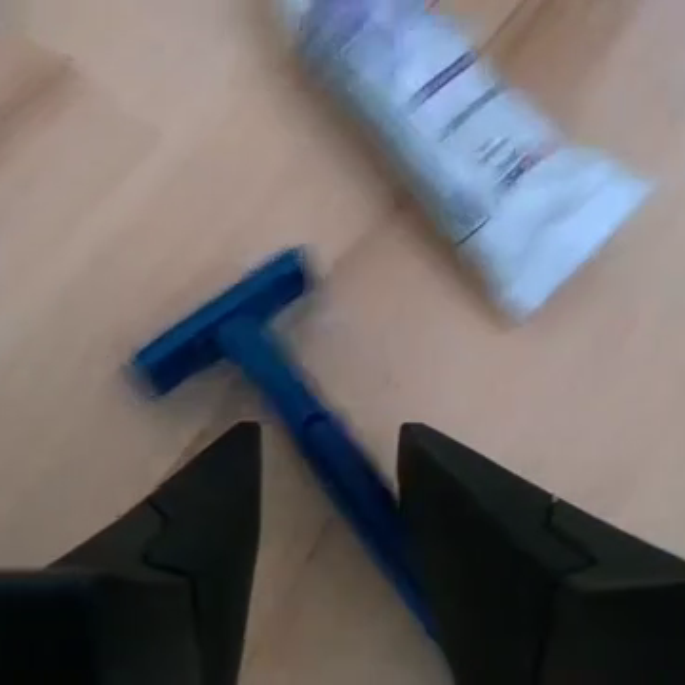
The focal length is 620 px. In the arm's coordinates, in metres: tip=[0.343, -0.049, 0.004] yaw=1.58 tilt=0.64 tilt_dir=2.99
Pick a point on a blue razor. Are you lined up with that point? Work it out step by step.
Blue razor: pixel (282, 389)
Where the gripper would land if lowered vertically: (328, 459)
Error right in the picture ≈ -0.008 m
Error up in the picture ≈ 0.013 m
Picture right, in the arm's axes = (cos(yaw), sin(yaw)) = (cos(1.58), sin(1.58)) = (-0.009, 1.000)
Picture up, in the arm's axes = (-sin(yaw), cos(yaw)) = (-1.000, -0.009)
Move = error right × picture right + error up × picture up = -0.008 × (-0.009, 1.000) + 0.013 × (-1.000, -0.009) = (-0.013, -0.008) m
Target = tip + move = (0.343, -0.049) + (-0.013, -0.008) = (0.330, -0.057) m
Distance to move = √((-0.013)² + (-0.008)²) = 0.015 m
Lined up (within 0.02 m)? 0.015 < 0.02, so yes
